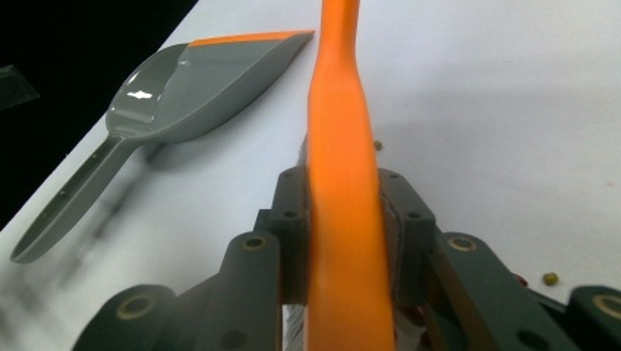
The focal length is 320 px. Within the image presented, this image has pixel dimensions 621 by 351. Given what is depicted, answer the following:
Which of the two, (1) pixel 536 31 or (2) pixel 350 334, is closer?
(2) pixel 350 334

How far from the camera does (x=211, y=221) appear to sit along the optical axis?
19.6 cm

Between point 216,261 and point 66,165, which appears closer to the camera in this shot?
point 216,261

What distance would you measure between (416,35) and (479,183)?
0.11 m

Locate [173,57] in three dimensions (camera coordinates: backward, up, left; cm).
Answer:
(-34.6, 12.8, 14.9)

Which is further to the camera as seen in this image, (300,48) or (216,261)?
(300,48)

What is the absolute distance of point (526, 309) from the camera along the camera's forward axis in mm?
50

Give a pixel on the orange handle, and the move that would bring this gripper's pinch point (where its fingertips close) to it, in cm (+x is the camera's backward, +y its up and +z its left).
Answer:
(340,110), offset (1.6, 2.6, 0.0)

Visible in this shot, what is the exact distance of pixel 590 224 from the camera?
10.8 centimetres

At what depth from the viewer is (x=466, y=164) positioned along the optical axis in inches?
5.51

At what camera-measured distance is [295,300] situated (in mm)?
80

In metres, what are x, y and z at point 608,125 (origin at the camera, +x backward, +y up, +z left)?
(-0.122, 0.019, -0.115)

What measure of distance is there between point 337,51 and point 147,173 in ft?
0.73

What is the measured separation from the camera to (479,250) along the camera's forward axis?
0.07 meters

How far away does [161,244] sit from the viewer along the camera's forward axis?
0.678 ft

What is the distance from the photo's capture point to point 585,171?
4.61 inches

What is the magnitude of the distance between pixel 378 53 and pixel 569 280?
16.0 centimetres

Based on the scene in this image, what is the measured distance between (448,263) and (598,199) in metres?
0.09
